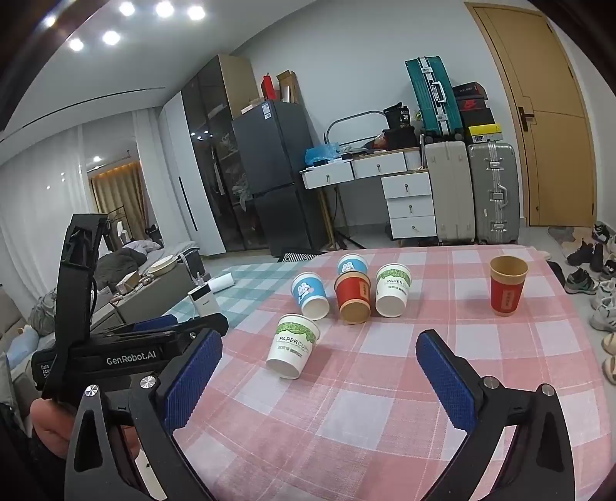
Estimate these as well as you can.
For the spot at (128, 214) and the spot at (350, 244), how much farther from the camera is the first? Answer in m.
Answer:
1.14 meters
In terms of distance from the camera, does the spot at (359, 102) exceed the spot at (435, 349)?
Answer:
yes
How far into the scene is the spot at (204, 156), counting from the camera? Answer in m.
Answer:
2.39 meters
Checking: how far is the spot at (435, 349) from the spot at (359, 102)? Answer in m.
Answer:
2.33 meters
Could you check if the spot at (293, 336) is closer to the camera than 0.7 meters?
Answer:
yes
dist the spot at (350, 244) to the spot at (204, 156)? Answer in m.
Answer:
2.02 meters
